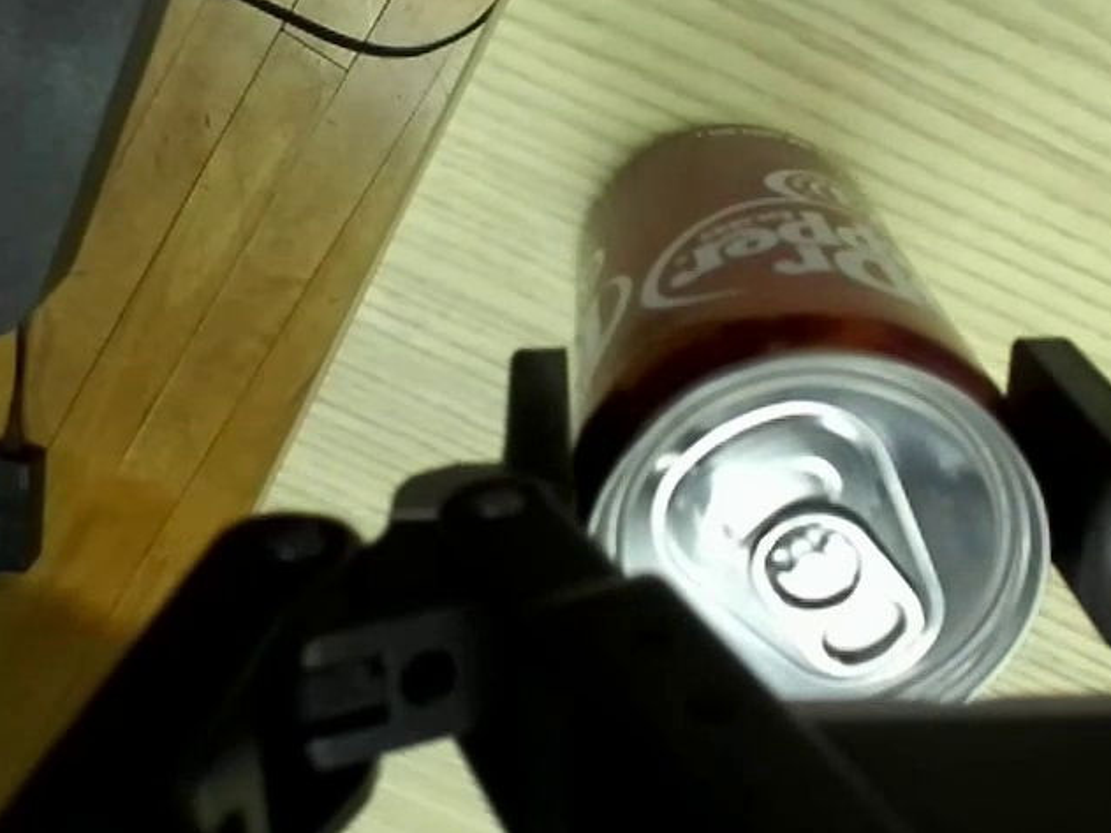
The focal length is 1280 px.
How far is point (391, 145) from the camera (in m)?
1.01
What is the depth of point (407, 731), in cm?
11.4
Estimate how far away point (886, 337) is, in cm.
14.8
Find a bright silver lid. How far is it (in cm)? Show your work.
Pixel: (823, 492)
Edges: (685, 392), (1009, 654)
Span in pixels = √((1009 − 685)² + (654 − 392)²) = 417 px
Physical span ≈ 5.1 cm
Depth = focal length × physical span / span in pixels = 1280 × 5.1 / 417 = 15.7 cm
